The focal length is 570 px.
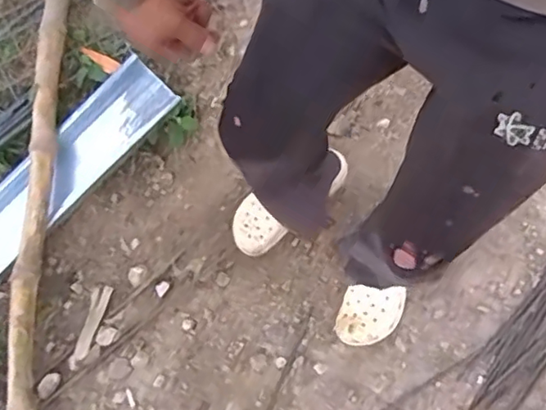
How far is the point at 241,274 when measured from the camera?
47.29 inches

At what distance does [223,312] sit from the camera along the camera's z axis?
3.878ft

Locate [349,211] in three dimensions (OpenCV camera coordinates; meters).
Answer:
(0.160, 0.013, 1.200)

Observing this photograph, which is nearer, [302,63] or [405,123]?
[302,63]

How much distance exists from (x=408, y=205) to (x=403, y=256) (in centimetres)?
6.0

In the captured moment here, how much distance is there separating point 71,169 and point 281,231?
472 millimetres

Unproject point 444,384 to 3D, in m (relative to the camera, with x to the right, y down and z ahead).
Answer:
(0.313, 0.326, 1.064)

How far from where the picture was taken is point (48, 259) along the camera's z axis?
47.95 inches

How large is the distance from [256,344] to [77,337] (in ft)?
1.267

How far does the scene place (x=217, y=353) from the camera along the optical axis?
1161 millimetres

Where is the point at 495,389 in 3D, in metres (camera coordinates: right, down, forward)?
(0.399, 0.332, 1.052)

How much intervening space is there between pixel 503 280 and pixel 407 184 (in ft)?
1.672

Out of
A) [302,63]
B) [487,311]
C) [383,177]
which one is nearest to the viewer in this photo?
[302,63]

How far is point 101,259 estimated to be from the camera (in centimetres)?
123.5

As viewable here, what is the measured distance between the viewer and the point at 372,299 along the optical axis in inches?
42.82

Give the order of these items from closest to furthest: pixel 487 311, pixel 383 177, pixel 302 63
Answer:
pixel 302 63, pixel 487 311, pixel 383 177

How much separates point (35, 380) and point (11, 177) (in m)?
0.425

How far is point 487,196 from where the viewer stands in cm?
61.3

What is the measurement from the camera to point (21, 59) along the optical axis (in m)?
1.245

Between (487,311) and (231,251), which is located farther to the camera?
(231,251)

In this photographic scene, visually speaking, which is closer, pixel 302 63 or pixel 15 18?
pixel 302 63

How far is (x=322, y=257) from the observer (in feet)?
3.885

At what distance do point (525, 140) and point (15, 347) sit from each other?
98.6 cm
